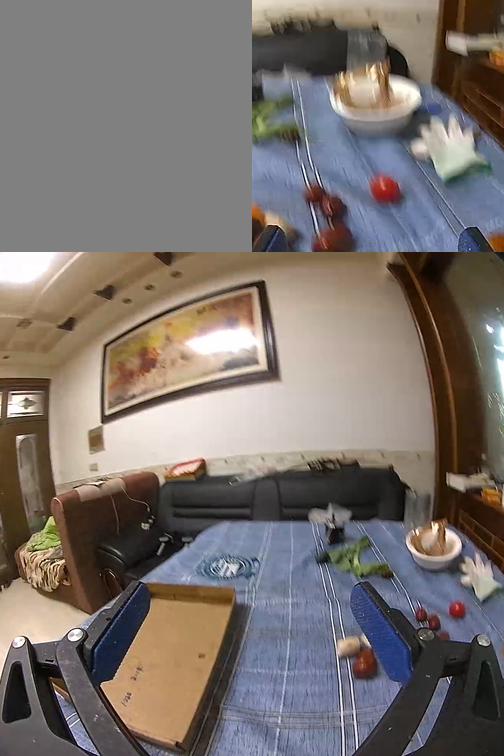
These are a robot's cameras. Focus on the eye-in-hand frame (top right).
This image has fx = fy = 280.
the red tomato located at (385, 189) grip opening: 3.3 centimeters
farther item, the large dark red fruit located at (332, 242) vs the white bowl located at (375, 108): the white bowl
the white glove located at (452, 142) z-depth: 40.3 centimeters
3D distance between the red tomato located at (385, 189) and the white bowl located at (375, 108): 18.4 centimeters
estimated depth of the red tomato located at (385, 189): 30.4 centimeters
